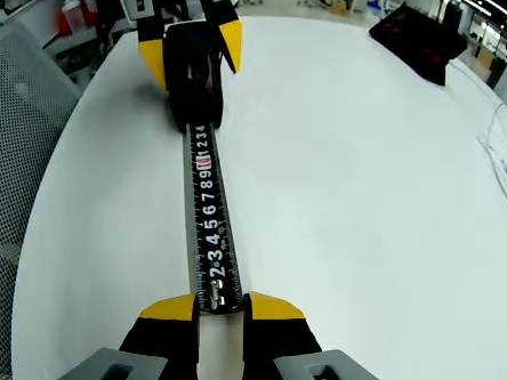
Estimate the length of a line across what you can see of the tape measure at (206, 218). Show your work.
Actual span ≈ 2.5 cm
Edge pixels: (188, 222), (228, 215)
Span in the image = √((228 − 188)² + (222 − 215)²) = 41 px
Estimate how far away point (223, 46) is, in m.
0.193
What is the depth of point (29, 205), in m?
0.191
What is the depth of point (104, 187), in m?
0.178
